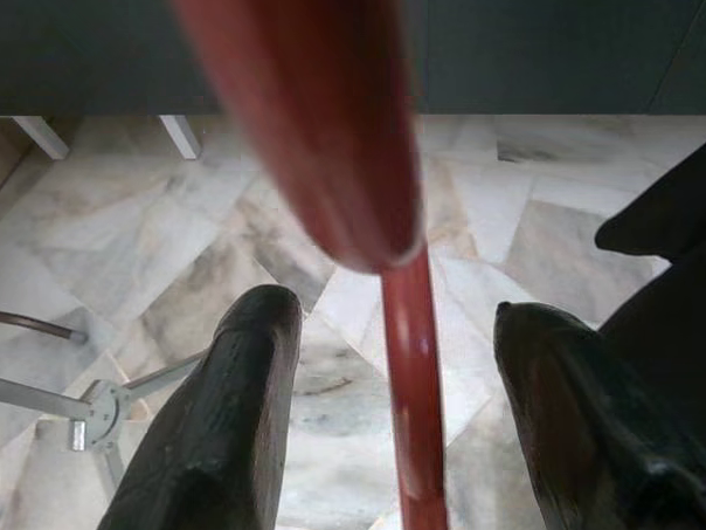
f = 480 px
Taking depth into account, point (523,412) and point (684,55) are 839 millimetres apart.
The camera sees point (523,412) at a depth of 100 millimetres.
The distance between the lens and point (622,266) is 916 millimetres.
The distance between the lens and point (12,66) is 932 millimetres.
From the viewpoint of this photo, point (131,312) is 1001 millimetres away.
